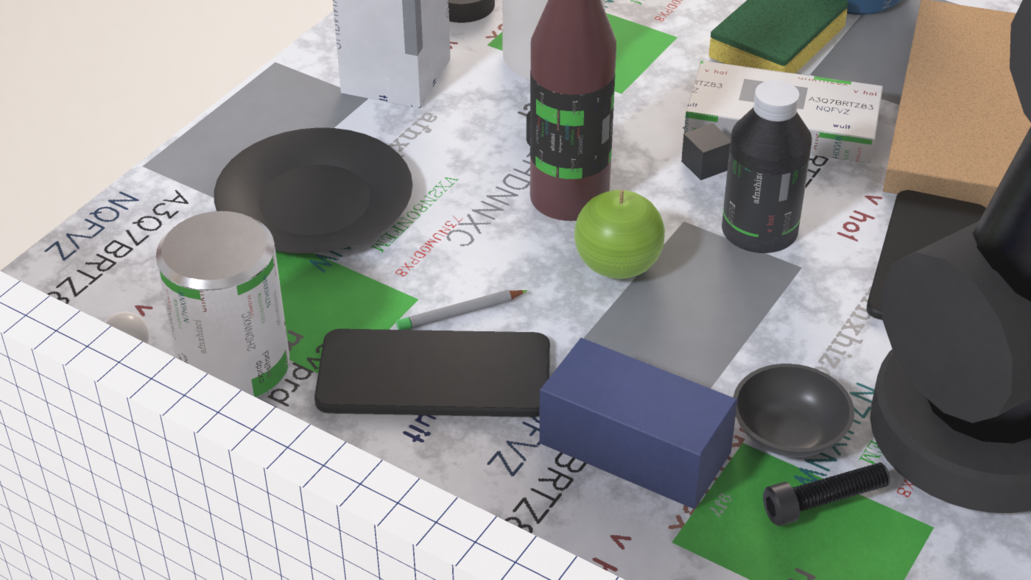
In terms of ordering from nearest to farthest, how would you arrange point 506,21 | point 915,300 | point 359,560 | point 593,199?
point 359,560 → point 915,300 → point 593,199 → point 506,21

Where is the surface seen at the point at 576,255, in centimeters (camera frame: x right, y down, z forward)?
(4.4, -2.5, 120.2)

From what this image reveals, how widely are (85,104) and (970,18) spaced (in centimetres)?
185.2

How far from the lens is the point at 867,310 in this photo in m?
1.15

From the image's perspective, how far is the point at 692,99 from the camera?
129.9 cm

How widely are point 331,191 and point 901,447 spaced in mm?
470

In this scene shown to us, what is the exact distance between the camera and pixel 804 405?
1.08 metres

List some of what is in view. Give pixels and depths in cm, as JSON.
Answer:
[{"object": "bowl", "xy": [793, 409], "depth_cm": 108.3}, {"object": "box", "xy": [820, 107], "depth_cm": 129.2}]

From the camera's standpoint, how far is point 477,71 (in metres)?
1.37

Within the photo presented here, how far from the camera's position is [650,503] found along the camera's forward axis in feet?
3.38

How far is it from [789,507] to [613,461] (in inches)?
4.45

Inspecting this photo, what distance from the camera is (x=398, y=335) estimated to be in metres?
1.13

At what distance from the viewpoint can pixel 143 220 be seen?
4.040ft

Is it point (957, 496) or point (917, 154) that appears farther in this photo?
point (917, 154)

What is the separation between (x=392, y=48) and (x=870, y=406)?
0.47 meters

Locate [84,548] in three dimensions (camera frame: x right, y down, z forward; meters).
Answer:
(-0.147, 0.088, 0.568)

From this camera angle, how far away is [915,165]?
1.24 meters

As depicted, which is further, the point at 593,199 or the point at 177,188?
the point at 177,188
